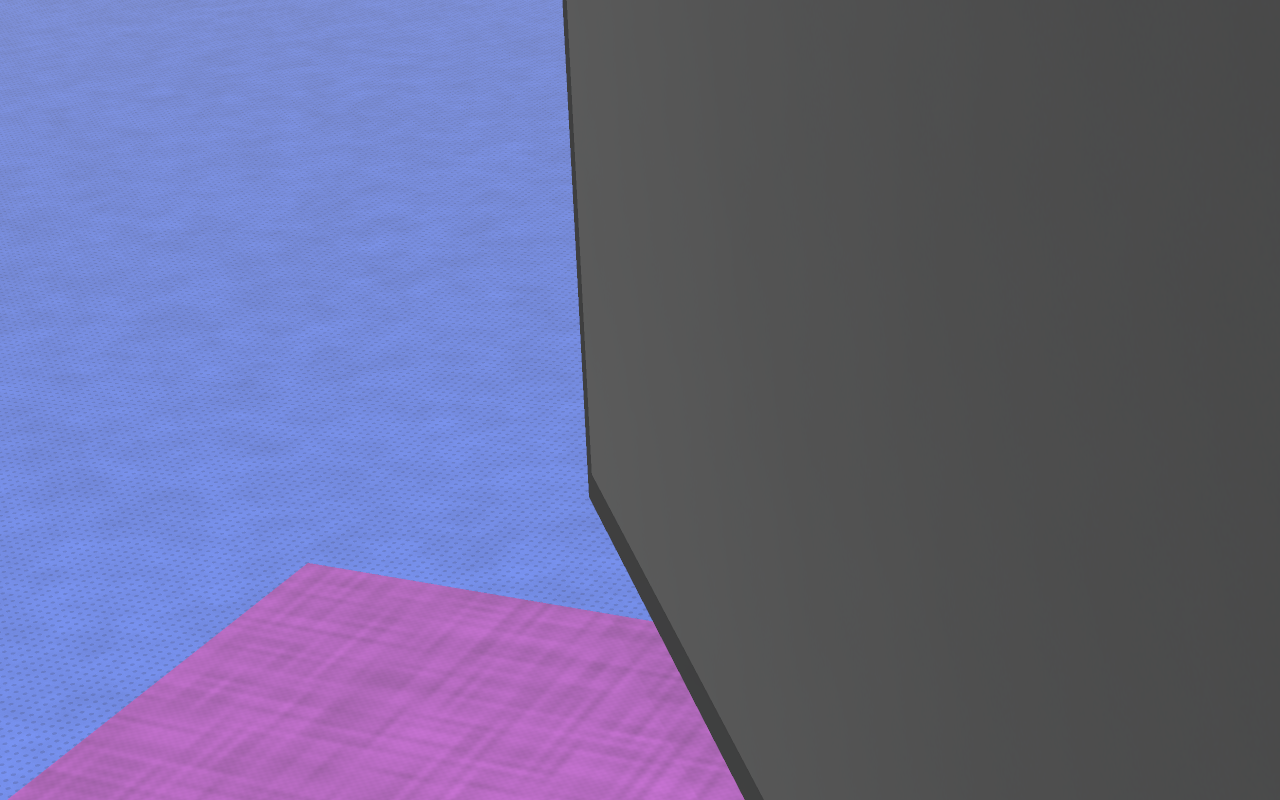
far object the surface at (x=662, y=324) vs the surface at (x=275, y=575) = surface at (x=275, y=575)
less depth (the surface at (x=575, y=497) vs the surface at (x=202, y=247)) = surface at (x=575, y=497)
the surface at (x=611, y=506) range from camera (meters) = 0.65
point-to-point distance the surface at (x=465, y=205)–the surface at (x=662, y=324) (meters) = 2.97
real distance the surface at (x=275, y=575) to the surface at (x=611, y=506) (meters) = 1.77
